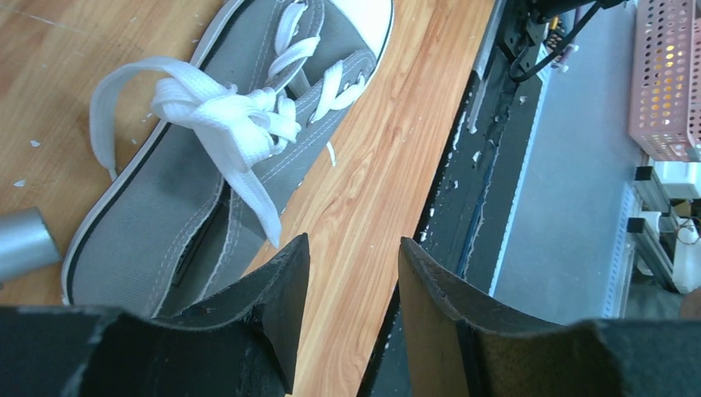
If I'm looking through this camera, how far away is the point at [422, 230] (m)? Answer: 0.315 m.
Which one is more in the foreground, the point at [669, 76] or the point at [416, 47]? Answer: The point at [416, 47].
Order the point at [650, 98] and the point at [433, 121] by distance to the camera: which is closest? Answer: The point at [433, 121].
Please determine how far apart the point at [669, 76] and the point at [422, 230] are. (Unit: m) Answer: 0.628 m.
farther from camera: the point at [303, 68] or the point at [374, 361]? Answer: The point at [374, 361].
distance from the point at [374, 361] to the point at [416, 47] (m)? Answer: 0.262 m.
